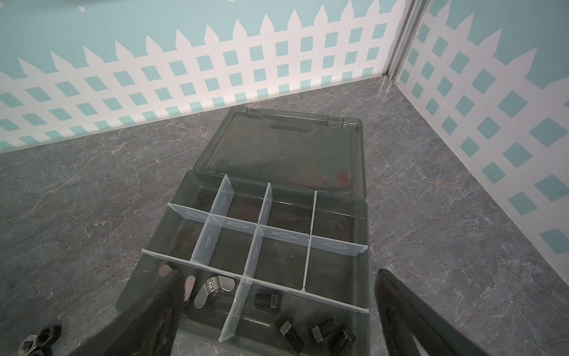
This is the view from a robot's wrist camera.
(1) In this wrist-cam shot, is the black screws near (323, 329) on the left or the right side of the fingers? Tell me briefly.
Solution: That's right.
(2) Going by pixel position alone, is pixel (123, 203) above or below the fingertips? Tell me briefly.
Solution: In the photo, pixel (123, 203) is above the fingertips.
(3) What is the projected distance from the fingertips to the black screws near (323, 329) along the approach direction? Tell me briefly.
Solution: About 7.5 cm along the axis.
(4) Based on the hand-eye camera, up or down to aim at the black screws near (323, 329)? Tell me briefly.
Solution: It has to go down to point at the black screws near (323, 329).
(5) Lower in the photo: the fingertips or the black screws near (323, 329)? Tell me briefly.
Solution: In the photo, the black screws near (323, 329) appears lower than the fingertips.
